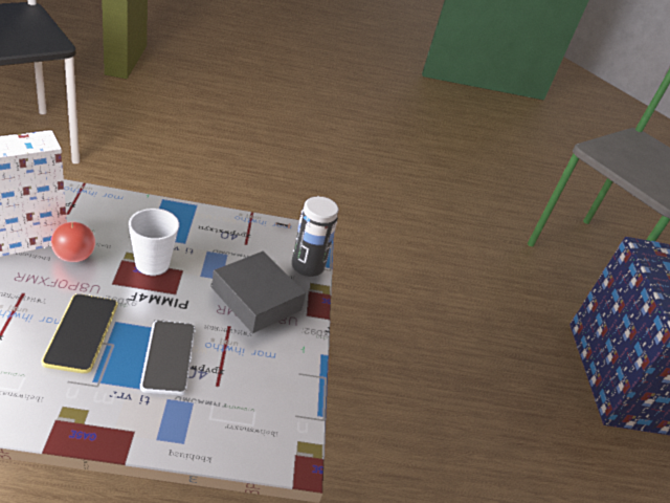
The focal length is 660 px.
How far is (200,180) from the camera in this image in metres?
2.569

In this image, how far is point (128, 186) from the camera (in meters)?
2.455

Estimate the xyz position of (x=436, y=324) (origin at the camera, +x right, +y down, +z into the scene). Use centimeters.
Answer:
(33.9, 24.5, 222.9)

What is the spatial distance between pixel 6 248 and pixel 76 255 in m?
0.127

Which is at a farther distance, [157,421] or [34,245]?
[34,245]

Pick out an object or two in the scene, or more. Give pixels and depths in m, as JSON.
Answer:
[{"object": "cup", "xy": [153, 249], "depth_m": 1.140}, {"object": "phone", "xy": [169, 358], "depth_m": 1.047}, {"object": "jar", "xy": [314, 236], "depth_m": 1.199}]

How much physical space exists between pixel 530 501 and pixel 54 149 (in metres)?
1.478

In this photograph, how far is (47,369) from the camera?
99.6 cm

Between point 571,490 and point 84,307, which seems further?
point 571,490

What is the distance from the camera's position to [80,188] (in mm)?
1333

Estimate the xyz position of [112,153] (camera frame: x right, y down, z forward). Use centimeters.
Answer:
(-88.2, -38.8, 258.9)

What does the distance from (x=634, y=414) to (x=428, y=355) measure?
627 millimetres

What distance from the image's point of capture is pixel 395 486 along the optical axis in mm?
1737

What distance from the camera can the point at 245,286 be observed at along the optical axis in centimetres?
115.1

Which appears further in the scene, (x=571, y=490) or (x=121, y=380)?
(x=571, y=490)

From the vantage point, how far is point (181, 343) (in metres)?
1.076

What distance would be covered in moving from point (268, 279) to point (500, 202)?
1915 millimetres

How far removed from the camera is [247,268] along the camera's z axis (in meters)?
1.186
